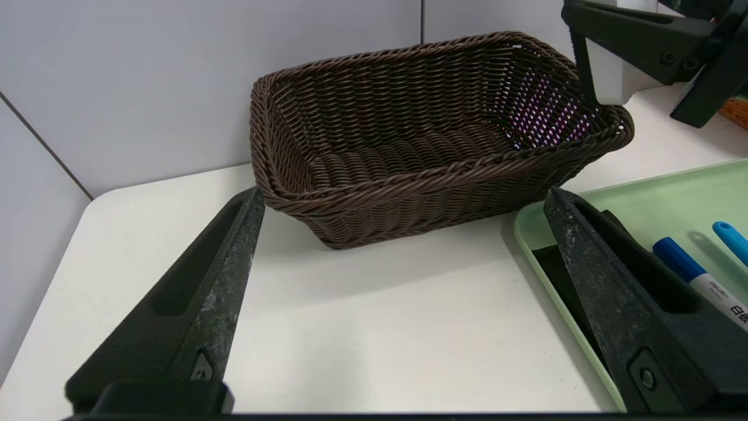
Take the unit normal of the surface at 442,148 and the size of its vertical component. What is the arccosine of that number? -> 1°
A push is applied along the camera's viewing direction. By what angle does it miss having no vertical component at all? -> 46°
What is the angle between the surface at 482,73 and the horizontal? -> 86°
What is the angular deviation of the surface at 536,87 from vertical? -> 13°
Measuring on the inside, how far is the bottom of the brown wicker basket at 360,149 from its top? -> 9 centimetres
